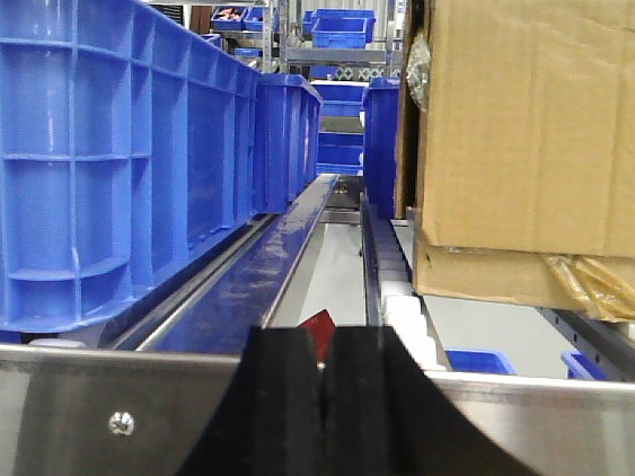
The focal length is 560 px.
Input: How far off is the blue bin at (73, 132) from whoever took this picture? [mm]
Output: 256 mm.
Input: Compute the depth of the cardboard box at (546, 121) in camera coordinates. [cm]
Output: 33.2 cm.
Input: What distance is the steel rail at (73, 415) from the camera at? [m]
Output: 0.197 m.
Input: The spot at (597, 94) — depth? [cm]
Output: 32.4 cm.
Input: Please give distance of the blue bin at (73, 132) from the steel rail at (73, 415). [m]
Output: 0.128 m.
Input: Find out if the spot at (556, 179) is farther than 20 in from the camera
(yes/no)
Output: No.
